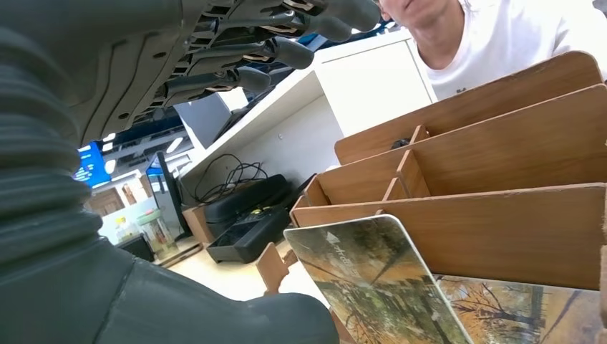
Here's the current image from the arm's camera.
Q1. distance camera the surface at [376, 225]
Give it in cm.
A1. The camera is 6.8cm from the surface at [376, 225].

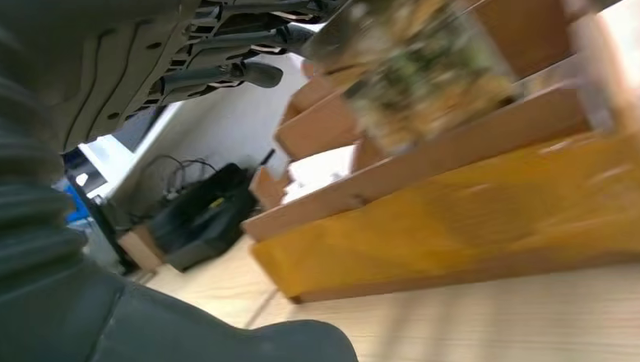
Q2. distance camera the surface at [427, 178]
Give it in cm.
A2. The camera is 13.3cm from the surface at [427, 178].

